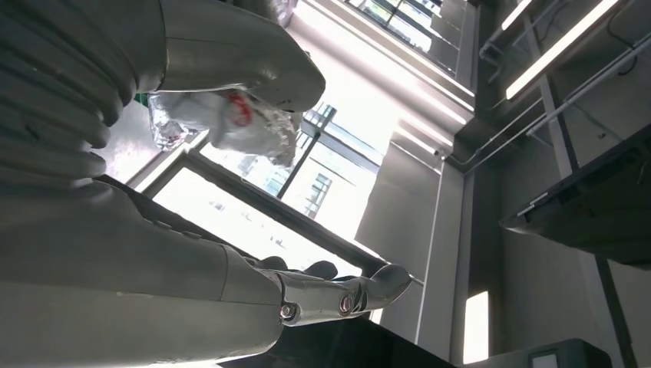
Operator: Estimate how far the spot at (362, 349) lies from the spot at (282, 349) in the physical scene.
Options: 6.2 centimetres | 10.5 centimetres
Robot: 10.5 centimetres
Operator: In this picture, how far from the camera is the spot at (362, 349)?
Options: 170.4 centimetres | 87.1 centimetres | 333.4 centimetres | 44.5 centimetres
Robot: 44.5 centimetres
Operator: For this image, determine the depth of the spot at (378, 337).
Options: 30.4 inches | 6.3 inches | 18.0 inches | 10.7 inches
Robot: 18.0 inches
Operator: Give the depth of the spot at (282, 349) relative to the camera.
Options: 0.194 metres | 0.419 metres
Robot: 0.419 metres
